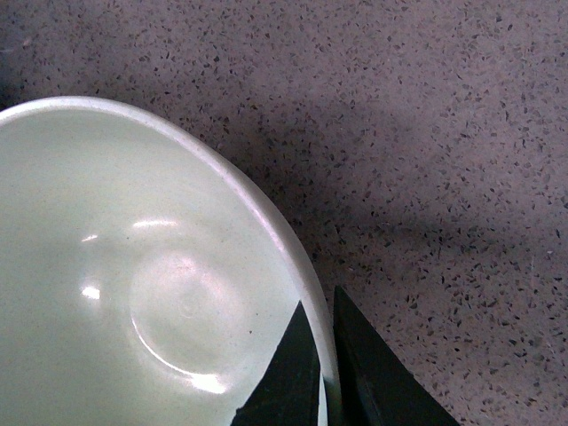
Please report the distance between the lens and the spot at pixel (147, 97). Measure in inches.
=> 7 inches
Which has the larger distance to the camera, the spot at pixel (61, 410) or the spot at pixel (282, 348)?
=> the spot at pixel (61, 410)
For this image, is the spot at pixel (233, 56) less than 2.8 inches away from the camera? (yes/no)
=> no
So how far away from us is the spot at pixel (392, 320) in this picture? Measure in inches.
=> 6 inches
